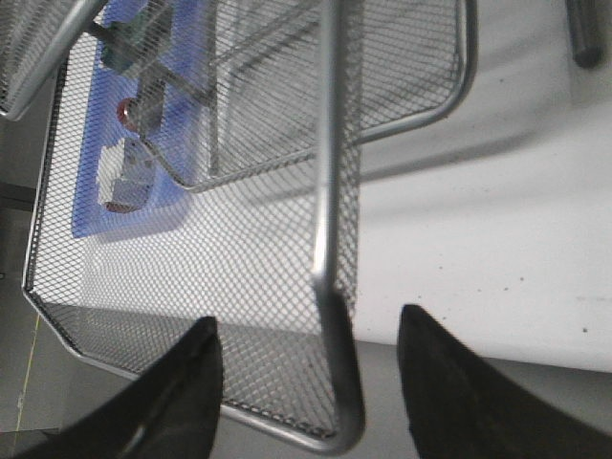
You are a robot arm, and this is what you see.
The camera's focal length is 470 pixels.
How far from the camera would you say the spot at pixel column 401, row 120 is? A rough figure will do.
Approx. 20 cm
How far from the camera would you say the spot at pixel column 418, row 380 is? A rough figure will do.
Approx. 10 cm
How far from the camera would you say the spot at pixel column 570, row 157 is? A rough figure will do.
Approx. 19 cm
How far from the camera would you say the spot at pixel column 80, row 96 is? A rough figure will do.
Approx. 32 cm
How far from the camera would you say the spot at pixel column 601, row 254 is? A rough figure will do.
Approx. 17 cm
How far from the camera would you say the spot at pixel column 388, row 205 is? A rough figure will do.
Approx. 25 cm
